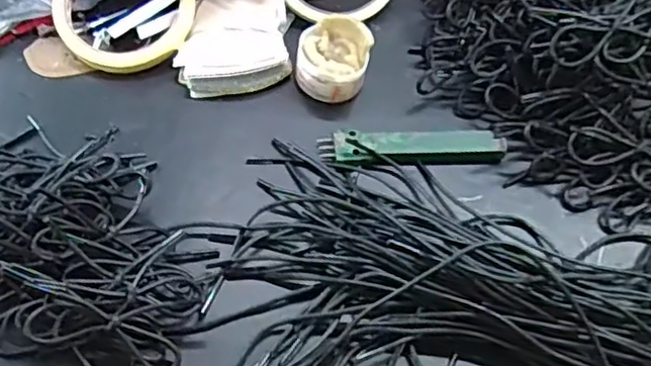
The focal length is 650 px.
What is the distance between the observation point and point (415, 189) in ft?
1.276

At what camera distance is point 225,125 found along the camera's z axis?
1.325 feet

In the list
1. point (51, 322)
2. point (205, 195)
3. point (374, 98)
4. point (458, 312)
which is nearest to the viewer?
point (51, 322)

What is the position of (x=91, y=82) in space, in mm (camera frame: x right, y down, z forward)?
(-152, -65, 406)

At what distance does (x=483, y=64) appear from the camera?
0.428 metres

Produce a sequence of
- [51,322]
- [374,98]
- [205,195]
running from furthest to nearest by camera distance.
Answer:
[374,98]
[205,195]
[51,322]

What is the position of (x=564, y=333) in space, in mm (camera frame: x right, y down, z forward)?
(111, 71, 325)

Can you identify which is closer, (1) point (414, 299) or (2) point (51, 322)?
(2) point (51, 322)

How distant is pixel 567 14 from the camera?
40.2 cm

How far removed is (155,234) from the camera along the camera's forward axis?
34.8 cm

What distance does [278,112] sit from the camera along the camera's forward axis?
1.363 feet

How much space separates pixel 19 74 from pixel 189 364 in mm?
226

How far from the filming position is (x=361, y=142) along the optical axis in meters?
0.394

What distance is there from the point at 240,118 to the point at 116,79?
85mm

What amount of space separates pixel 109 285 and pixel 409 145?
0.631 feet

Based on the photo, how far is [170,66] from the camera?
41.6 cm

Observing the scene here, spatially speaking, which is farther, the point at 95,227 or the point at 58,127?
the point at 58,127

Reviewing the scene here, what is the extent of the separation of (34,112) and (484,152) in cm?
27.6

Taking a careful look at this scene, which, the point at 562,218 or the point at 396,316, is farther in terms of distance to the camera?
the point at 562,218

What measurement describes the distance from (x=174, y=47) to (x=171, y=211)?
4.78 inches

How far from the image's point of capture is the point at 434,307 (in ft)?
1.094

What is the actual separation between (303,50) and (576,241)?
0.633ft

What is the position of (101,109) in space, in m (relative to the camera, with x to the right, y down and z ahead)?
(-0.141, -0.046, 0.395)
